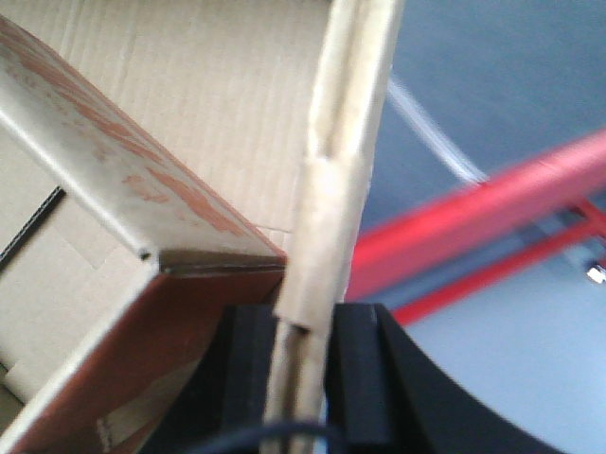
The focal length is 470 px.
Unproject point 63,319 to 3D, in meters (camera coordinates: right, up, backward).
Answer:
(-0.137, -0.062, -0.271)

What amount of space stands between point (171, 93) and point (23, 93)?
0.444ft

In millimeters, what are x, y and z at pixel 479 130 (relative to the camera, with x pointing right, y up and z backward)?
(223, 102, -595)

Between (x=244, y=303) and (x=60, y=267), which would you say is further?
(x=60, y=267)

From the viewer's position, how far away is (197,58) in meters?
0.27

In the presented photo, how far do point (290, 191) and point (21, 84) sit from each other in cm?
13.3

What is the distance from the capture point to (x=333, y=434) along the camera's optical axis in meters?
0.07

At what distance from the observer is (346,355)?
0.09 metres

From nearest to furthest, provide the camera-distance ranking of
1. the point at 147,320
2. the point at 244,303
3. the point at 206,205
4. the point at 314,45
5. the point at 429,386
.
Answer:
the point at 429,386 < the point at 147,320 < the point at 244,303 < the point at 206,205 < the point at 314,45

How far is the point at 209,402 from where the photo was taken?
0.08 metres

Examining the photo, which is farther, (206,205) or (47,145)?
(206,205)

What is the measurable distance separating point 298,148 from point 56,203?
0.503ft

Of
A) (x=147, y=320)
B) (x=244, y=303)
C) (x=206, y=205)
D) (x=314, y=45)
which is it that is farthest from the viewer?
(x=314, y=45)

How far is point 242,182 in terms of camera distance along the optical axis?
25.9cm

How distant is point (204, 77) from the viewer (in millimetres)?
270

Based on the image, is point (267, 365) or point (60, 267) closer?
point (267, 365)

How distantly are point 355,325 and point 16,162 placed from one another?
27.7cm

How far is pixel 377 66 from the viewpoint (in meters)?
0.10

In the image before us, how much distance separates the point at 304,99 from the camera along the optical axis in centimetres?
25.4

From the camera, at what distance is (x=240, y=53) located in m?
0.26

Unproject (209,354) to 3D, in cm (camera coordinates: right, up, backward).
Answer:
(-1.8, -2.8, -9.0)

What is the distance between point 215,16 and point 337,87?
0.20m

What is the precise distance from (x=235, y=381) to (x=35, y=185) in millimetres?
260
